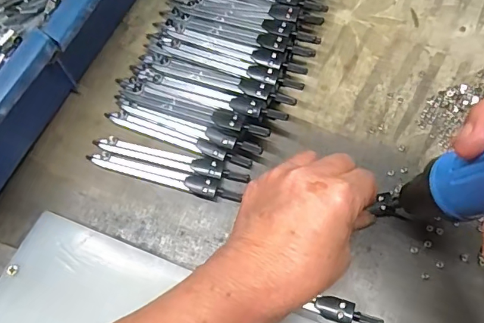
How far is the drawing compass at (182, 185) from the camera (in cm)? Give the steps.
Opposite edges: (86, 155), (240, 201)
Physical span ≈ 11.3 cm
Span in the image = √((240 − 86)² + (201 − 155)²) = 161 px
Focal length ≈ 450 px
Distance = focal length × physical span / span in the image = 450 × 11.3 / 161 = 31.6 cm
